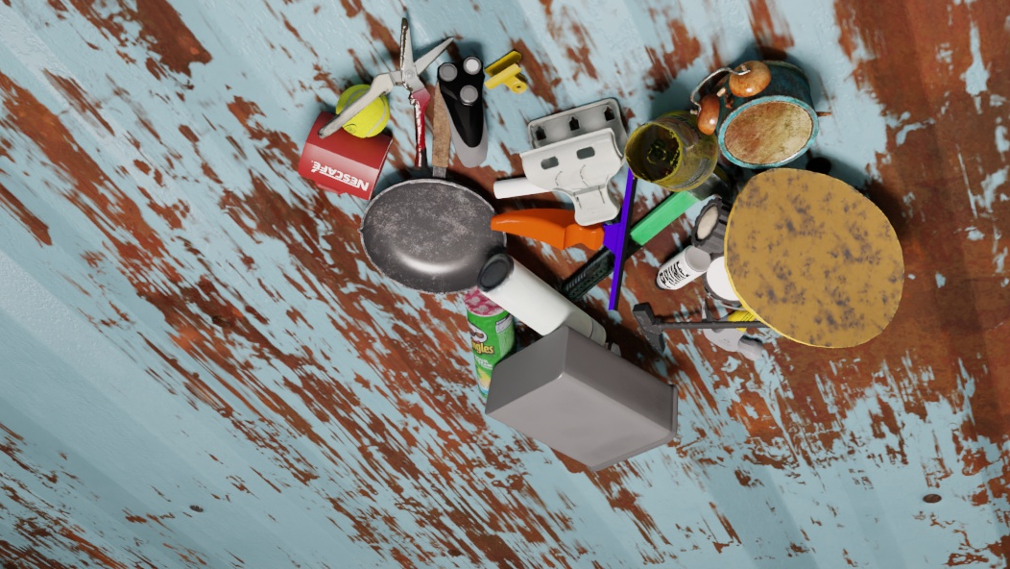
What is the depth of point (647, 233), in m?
1.195
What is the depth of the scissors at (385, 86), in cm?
105.9
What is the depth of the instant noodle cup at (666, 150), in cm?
103.5
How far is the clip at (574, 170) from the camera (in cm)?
107.9
